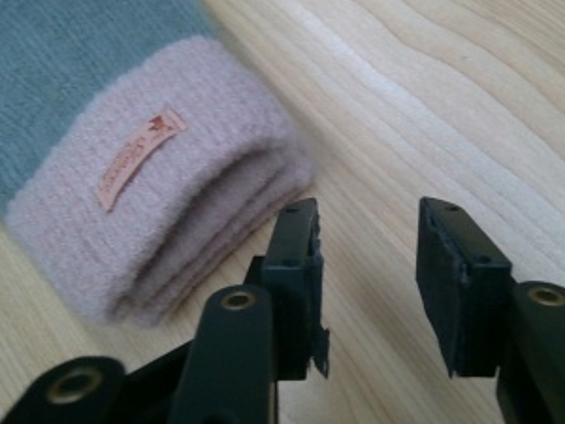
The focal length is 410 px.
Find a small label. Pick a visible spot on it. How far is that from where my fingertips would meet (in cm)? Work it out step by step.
Where the fingertips would meet: pixel (366, 227), depth ~ 11.2 cm
Small label: pixel (164, 125), depth ~ 11.0 cm
Forward = object depth - fingertip depth = 11.0 - 11.2 = -0.2 cm
Right of the fingertips ~ -5.5 cm
Down from the fingertips ~ -2.8 cm
Straight-line distance = sqrt(forward**2 + right**2 + down**2) = sqrt((-0.2)**2 + (-5.5)**2 + (-2.8)**2) = 6.2 cm
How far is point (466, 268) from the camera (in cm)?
7.3
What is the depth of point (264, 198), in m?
0.129
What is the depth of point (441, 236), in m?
0.084
